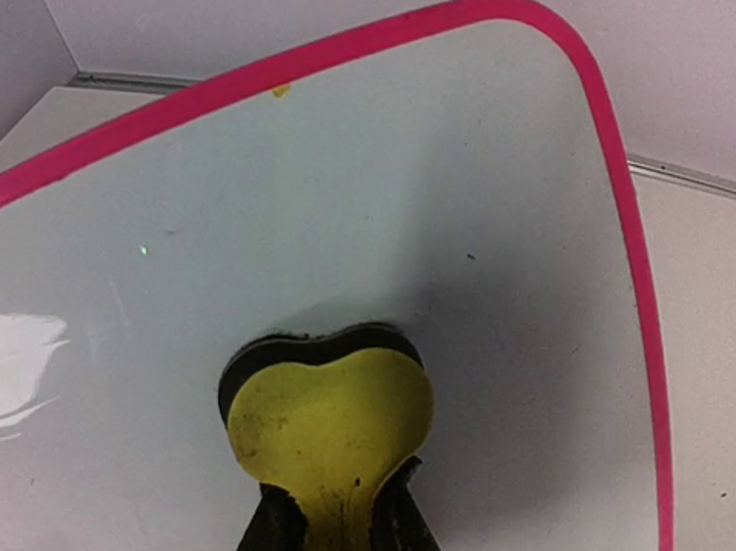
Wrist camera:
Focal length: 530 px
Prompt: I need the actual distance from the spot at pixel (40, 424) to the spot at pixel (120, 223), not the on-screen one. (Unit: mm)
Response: Measured point to point, the spot at pixel (40, 424) and the spot at pixel (120, 223) are 50 mm apart.

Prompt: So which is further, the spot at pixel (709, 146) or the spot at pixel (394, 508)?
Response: Of the pair the spot at pixel (709, 146) and the spot at pixel (394, 508), the one farther out is the spot at pixel (709, 146).

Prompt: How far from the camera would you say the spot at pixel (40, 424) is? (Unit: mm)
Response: The spot at pixel (40, 424) is at a depth of 97 mm.

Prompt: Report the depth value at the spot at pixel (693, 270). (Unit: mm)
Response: Seen from the camera, the spot at pixel (693, 270) lies at a depth of 316 mm.

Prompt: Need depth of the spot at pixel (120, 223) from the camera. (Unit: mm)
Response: In this image, the depth of the spot at pixel (120, 223) is roughly 88 mm.

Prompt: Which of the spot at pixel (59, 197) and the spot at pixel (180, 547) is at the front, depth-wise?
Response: Comparing how far the spot at pixel (59, 197) and the spot at pixel (180, 547) are from the camera, the nearer is the spot at pixel (59, 197).

